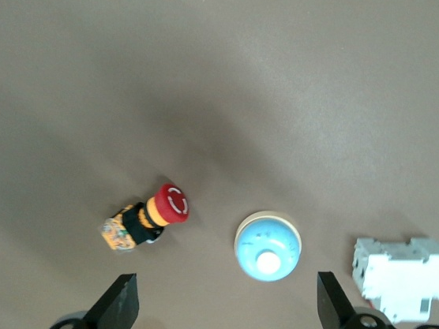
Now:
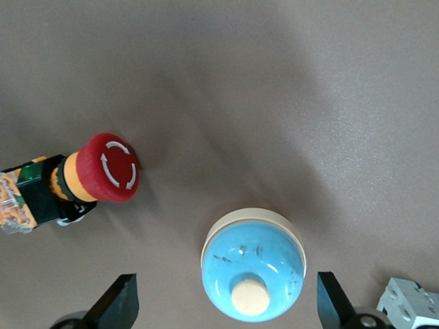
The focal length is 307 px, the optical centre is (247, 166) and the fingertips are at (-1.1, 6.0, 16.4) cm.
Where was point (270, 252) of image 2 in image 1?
[275, 233]
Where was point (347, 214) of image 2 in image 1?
[319, 203]
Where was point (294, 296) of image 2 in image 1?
[295, 258]
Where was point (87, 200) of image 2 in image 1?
[163, 225]
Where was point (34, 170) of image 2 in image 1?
[130, 213]
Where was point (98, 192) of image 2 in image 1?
[170, 218]
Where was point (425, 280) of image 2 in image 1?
[378, 235]
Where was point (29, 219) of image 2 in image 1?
[131, 243]
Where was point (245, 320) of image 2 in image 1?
[269, 279]
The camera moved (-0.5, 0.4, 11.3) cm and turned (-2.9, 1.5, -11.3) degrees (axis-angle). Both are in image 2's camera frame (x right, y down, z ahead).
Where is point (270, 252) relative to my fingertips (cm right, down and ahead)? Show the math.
Match in image 1: (275, 233)
Lens distortion: small
Corrected for the turn = (275, 233) rotated by (2.9, -1.5, 11.3) degrees = (255, 220)
Shift in y = 220 − 252 = -32 px
Pixels from centre = 220 − 166 = 54 px
Depth = (focal length × move down − pixels from centre × move ahead) ÷ shift = (307 × 0.4 − 54 × 11.3) ÷ (-32) = (122.8 − 610.2) ÷ (-32) = -487.4 ÷ (-32) = 15.2 cm
Right of the camera = (x − centre x) × depth ÷ focal length = (270 − 247) × 15.2 ÷ 307 = 1.1 cm
Down from the camera = (y − centre y) × depth ÷ focal length = (252 − 166) × 15.2 ÷ 307 = 4.3 cm
From the fingertips = (right, down, depth) − fingertips = (1.1, 4.3, 15.2) − (-1.1, 6.0, 16.4) = (2.2, -1.7, -1.2) cm
Between the fingers? no
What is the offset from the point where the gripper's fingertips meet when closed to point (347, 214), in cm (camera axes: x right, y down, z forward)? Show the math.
Match in image 1: (319, 203)
Lens distortion: small
Corrected for the turn = (319, 203) rotated by (2.9, -1.5, 11.3) degrees = (303, 200)
Shift in x = 303 − 347 = -44 px
Pixels from centre = 303 − 247 = 56 px
Depth = (focal length × move right − pixels from centre × move ahead) ÷ shift = (307 × (-0.5) − 56 × 11.3) ÷ (-44) = (-153.5 − 632.8) ÷ (-44) = -786.3 ÷ (-44) = 17.9 cm
Right of the camera = (x − centre x) × depth ÷ focal length = (347 − 247) × 17.9 ÷ 307 = 5.8 cm
Down from the camera = (y − centre y) × depth ÷ focal length = (214 − 166) × 17.9 ÷ 307 = 2.8 cm
From the fingertips = (right, down, depth) − fingertips = (5.8, 2.8, 17.9) − (-1.1, 6.0, 16.4) = (6.9, -3.2, 1.5) cm
Between the fingers? no
